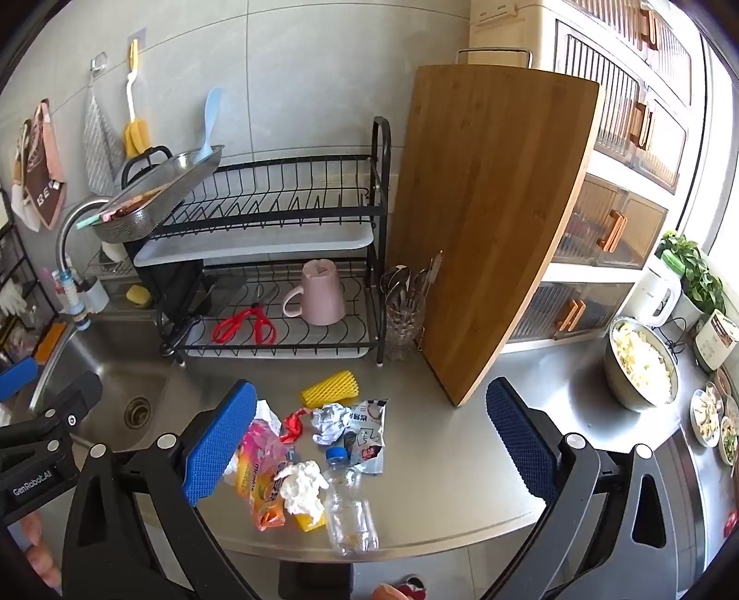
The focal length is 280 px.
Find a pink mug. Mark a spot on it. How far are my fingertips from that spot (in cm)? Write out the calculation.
Where the fingertips would meet: pixel (371, 381), depth ≈ 12.9 cm
Pink mug: pixel (322, 303), depth ≈ 50.7 cm
Ahead = object depth - fingertip depth = 50.7 - 12.9 = 37.8 cm
Right of the fingertips ≈ -8.5 cm
Down from the fingertips ≈ -3.7 cm
Distance = √(ahead² + right² + down²) = √(37.8² + (-8.5)² + (-3.7)²) = 38.9 cm
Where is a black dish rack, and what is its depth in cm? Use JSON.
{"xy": [216, 205], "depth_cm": 51.3}
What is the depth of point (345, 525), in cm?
30.2
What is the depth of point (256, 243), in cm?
33.6
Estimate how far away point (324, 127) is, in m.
0.45
